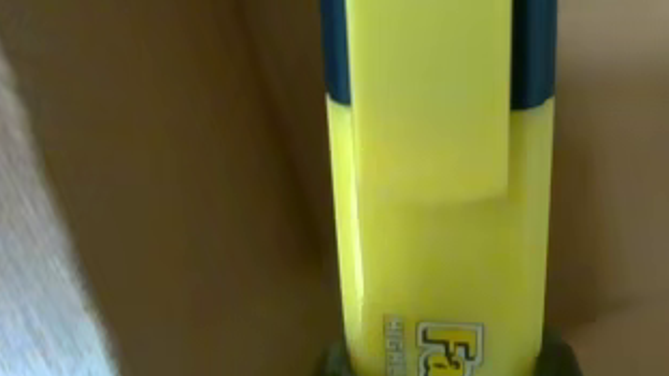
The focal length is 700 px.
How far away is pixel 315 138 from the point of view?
0.220 m

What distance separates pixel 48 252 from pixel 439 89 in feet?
0.767

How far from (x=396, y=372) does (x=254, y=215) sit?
0.131 m

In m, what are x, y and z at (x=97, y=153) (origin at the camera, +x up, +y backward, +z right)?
(0.007, -0.146, -0.045)

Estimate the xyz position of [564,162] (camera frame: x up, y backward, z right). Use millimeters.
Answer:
(8, -203, 69)

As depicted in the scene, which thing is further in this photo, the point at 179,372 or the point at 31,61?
the point at 179,372

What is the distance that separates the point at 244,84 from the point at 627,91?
0.113m

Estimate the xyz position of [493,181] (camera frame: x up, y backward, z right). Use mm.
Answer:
(1, -65, 15)

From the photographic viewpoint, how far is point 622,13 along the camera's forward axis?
185 millimetres

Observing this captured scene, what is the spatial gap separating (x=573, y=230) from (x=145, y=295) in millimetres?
125

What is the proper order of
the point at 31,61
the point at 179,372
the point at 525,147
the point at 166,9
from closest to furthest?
1. the point at 525,147
2. the point at 31,61
3. the point at 179,372
4. the point at 166,9

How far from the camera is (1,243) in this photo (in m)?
0.272

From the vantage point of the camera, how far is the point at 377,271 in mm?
72

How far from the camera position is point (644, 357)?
0.698 feet

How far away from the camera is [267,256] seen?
8.06 inches

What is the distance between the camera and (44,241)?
26.6 centimetres

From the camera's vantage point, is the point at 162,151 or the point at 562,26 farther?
the point at 562,26

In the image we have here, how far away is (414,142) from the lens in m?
0.065

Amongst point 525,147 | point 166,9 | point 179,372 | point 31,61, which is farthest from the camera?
point 166,9

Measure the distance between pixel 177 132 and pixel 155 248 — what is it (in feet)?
0.098

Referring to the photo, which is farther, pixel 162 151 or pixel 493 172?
pixel 162 151

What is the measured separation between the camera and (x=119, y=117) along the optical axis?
6.06 inches
